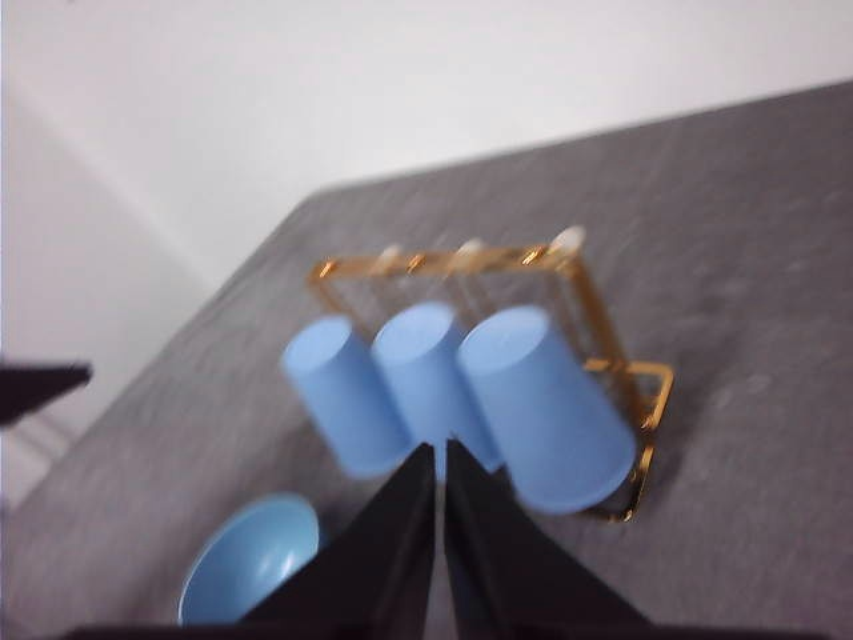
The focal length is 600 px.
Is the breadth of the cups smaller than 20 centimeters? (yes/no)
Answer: Yes.
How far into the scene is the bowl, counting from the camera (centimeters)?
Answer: ~48.3 centimeters.
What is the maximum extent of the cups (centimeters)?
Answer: ~12.5 centimeters.
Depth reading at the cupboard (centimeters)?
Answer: ~44.0 centimeters.
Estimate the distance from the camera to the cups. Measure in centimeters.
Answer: ~33.1 centimeters.
